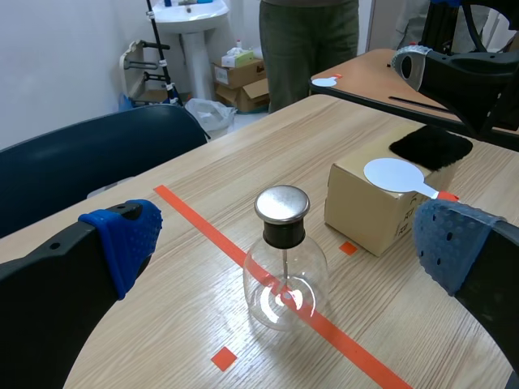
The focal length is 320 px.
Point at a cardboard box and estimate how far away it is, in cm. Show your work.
Position in the image: (249, 97)
Edges: (241, 87), (245, 112)
Size in pixels = √((245 - 241)² + (112 - 87)²) = 25 px
Actual size ≈ 18.0 cm
Depth = focal length · actual size / size in pixels = 320 · 18.0 / 25 = 230.4 cm
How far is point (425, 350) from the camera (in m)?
0.326
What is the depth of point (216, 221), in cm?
48.9
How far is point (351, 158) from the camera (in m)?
0.417
